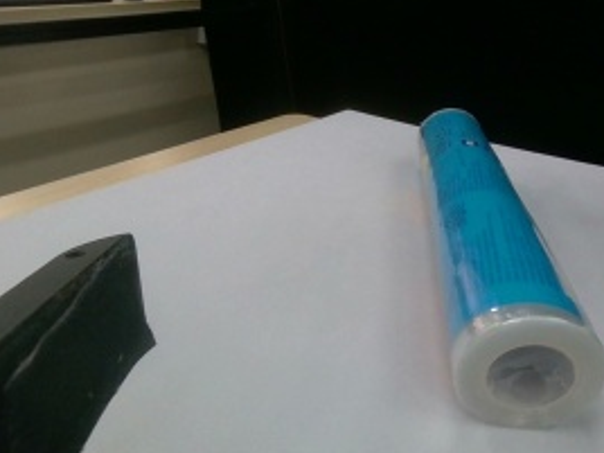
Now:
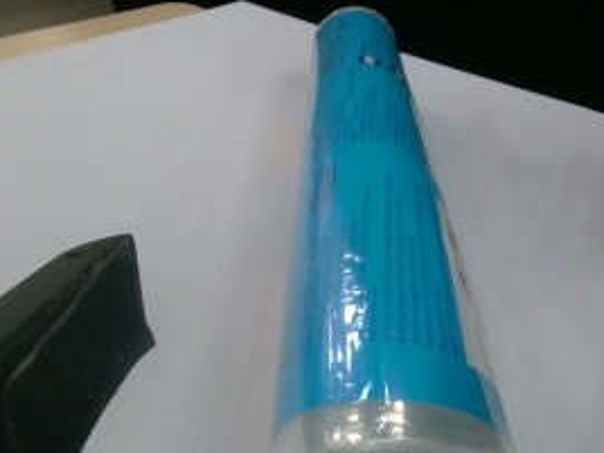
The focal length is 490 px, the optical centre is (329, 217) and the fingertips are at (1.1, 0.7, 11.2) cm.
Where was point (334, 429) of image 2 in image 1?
[486, 324]
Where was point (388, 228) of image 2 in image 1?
[506, 234]
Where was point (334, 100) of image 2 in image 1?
[450, 169]
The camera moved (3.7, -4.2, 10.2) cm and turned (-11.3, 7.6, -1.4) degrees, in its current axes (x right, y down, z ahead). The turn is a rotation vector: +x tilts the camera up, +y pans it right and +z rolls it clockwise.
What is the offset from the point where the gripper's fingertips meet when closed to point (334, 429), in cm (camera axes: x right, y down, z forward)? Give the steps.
Same point in image 1: (486, 324)
Lens distortion: small
With the camera's turn undone = (486, 324) rotated by (11.3, -7.6, 1.4) degrees = (413, 227)
Parallax in y = 227 − 429 = -202 px
Pixels from centre = 227 − 217 = 10 px
Depth = (focal length × move down − pixels from centre × move ahead) / parallax = (490 × (-4.2) − 10 × 10.2) / (-202) = (-2058 − 102) / (-202) = -2160 / (-202) = 10.7 cm
Right of the camera = (x − centre x) × depth / focal length = (334 − 329) × 10.7 / 490 = 0.1 cm
Down from the camera = (y − centre y) × depth / focal length = (429 − 217) × 10.7 / 490 = 4.6 cm
Offset = (right, down, depth) − fingertips = (0.1, 4.6, 10.7) − (1.1, 0.7, 11.2) = (-1.0, 3.9, -0.5) cm
Between the fingers? no
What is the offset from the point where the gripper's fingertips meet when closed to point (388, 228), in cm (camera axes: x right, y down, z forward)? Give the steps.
Same point in image 1: (506, 234)
Lens distortion: small
With the camera's turn undone = (506, 234) rotated by (11.3, -7.6, 1.4) degrees = (438, 141)
Parallax in y = 141 − 228 = -87 px
Pixels from centre = 141 − 217 = -76 px
Depth = (focal length × move down − pixels from centre × move ahead) / parallax = (490 × (-4.2) − (-76) × 10.2) / (-87) = (-2058 − (-775.2)) / (-87) = -1282.8 / (-87) = 14.7 cm
Right of the camera = (x − centre x) × depth / focal length = (388 − 329) × 14.7 / 490 = 1.8 cm
Down from the camera = (y − centre y) × depth / focal length = (228 − 217) × 14.7 / 490 = 0.3 cm
Offset = (right, down, depth) − fingertips = (1.8, 0.3, 14.7) − (1.1, 0.7, 11.2) = (0.7, -0.4, 3.5) cm
Between the fingers? no
